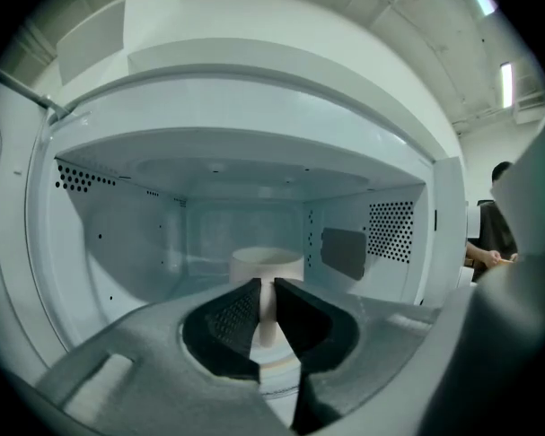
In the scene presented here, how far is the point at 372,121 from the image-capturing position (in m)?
0.059

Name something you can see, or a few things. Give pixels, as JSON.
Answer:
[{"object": "glass turntable", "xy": [277, 380]}, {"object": "white cup", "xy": [266, 260]}]

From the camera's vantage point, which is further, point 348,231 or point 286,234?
point 286,234

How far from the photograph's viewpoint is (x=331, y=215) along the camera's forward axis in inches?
9.31

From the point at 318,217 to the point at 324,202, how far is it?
0.120 ft

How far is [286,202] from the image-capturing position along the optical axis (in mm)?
313

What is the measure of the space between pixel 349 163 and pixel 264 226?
25.2cm

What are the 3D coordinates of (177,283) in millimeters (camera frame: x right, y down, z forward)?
(-196, 137, 232)

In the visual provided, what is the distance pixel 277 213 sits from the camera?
31.6cm

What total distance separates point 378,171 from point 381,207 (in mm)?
84

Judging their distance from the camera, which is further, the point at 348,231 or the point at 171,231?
the point at 171,231

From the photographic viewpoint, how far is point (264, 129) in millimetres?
46

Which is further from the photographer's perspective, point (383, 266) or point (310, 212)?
point (310, 212)

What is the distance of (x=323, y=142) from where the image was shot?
0.052 metres

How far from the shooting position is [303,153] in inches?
2.52

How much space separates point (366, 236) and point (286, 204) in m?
0.193

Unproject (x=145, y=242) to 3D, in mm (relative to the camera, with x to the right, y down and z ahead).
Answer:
(-192, 40, 160)

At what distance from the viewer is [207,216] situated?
284mm
